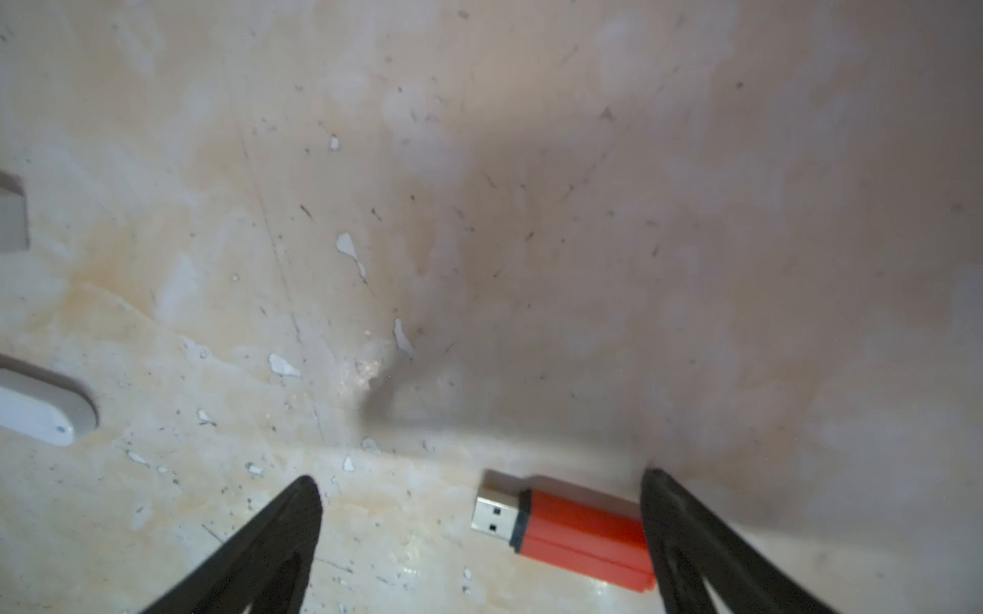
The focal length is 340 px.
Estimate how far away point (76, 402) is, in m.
0.126
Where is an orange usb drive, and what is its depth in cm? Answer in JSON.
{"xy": [564, 533], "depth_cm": 10.1}
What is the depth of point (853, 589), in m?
0.098
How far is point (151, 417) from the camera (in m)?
0.125
